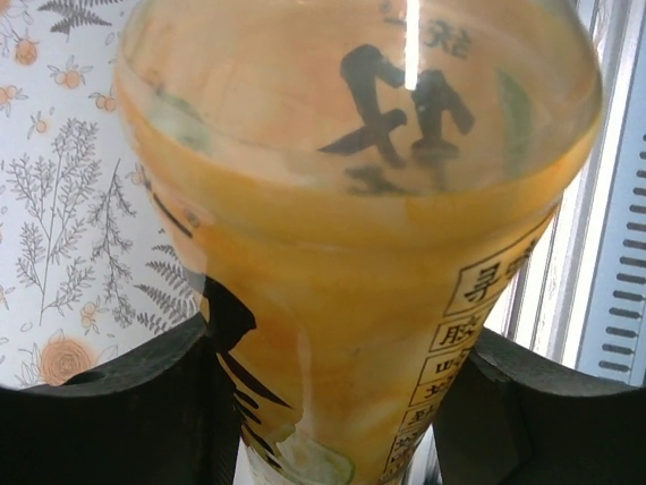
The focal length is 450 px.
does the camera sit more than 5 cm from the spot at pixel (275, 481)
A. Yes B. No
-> A. Yes
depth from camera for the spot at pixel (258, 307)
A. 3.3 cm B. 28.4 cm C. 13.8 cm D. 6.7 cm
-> D. 6.7 cm
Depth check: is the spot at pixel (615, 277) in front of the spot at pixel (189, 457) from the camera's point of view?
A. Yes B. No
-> B. No
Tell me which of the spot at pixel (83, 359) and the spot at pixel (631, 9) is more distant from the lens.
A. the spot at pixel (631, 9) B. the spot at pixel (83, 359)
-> B. the spot at pixel (83, 359)
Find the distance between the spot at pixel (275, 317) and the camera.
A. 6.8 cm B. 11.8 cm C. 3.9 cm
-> A. 6.8 cm
